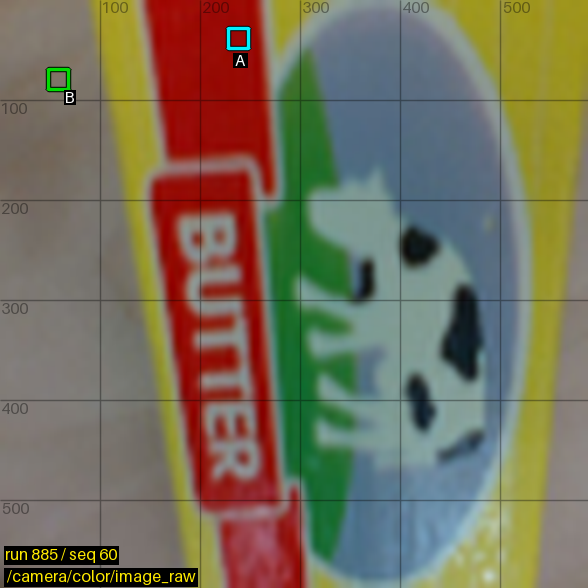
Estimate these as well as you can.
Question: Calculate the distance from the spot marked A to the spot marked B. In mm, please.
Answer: Somewhere around 35 mm.

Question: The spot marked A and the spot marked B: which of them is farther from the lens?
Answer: The spot marked B is the more distant one.

